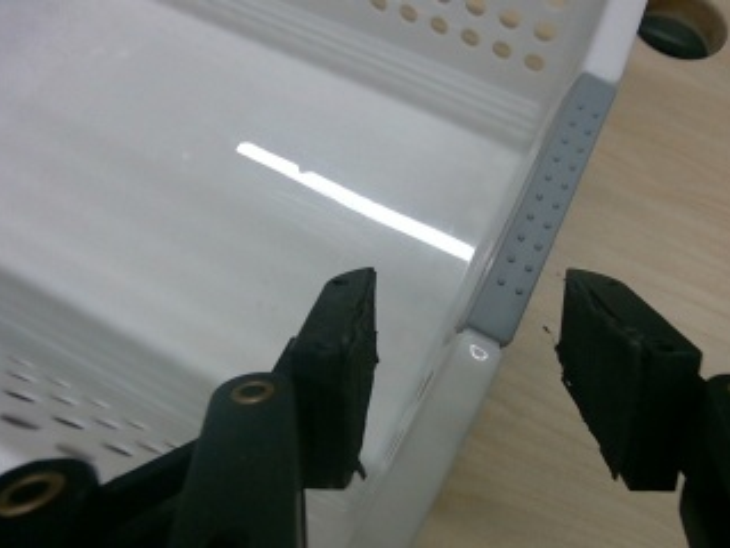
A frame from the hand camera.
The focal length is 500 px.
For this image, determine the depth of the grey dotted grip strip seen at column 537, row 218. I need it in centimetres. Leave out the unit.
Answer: 11.7
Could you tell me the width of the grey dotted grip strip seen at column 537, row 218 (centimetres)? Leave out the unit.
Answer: 1.1
